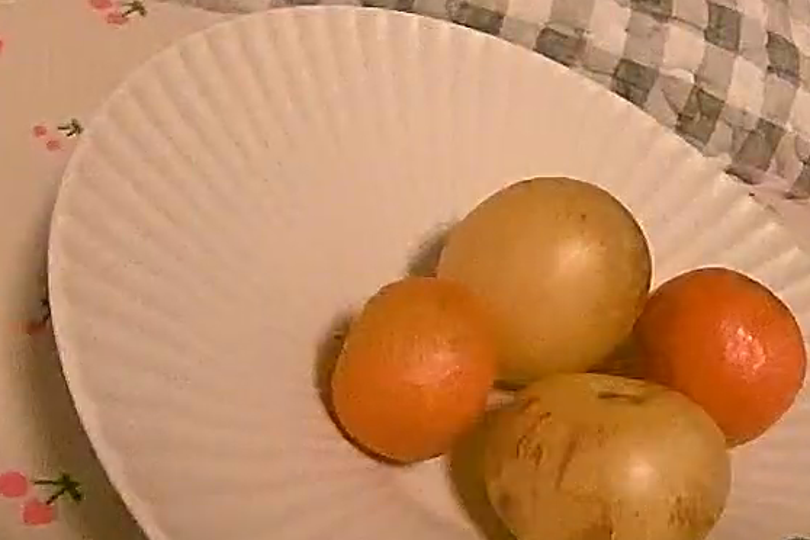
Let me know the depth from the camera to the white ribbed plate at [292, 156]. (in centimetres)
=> 24.9 centimetres from the camera.
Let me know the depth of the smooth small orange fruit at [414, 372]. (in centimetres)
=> 21.3 centimetres from the camera.
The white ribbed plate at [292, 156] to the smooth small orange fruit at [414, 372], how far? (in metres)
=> approx 0.070 metres
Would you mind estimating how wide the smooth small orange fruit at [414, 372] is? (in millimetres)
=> Looks like 32 millimetres.
